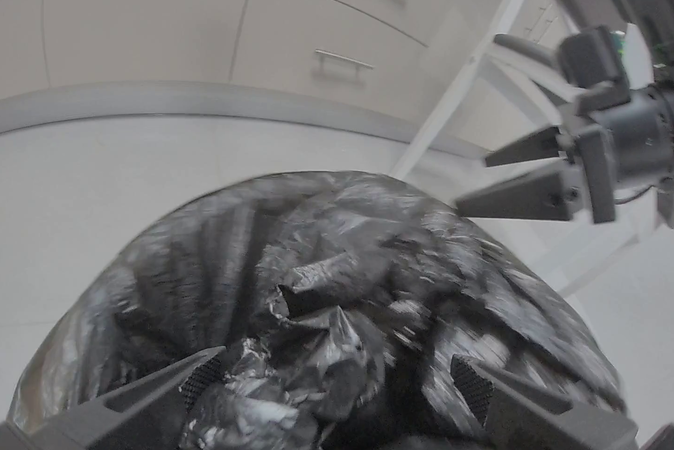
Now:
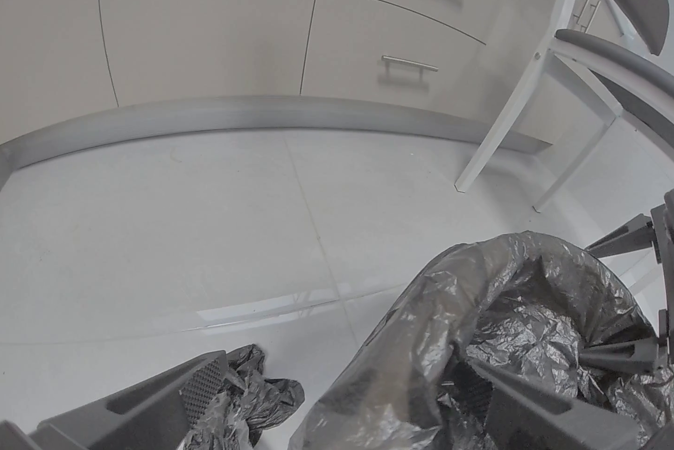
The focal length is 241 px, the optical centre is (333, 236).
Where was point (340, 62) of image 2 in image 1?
[273, 53]
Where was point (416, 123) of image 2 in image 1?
[352, 120]
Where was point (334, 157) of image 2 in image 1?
[260, 149]
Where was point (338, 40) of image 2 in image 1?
[271, 31]
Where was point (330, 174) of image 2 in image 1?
[252, 165]
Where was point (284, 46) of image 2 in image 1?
[216, 34]
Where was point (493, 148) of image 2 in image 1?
[423, 146]
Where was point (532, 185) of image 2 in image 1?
[467, 188]
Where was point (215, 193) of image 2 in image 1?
[132, 180]
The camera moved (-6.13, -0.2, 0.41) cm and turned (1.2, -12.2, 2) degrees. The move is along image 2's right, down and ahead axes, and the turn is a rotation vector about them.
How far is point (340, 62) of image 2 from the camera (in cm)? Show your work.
Match in image 1: (273, 53)
Lens distortion: too large to triangulate
Depth ≈ 43.6 cm
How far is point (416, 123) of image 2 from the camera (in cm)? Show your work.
Match in image 1: (352, 120)
Lens distortion: too large to triangulate
Depth ≈ 68.4 cm
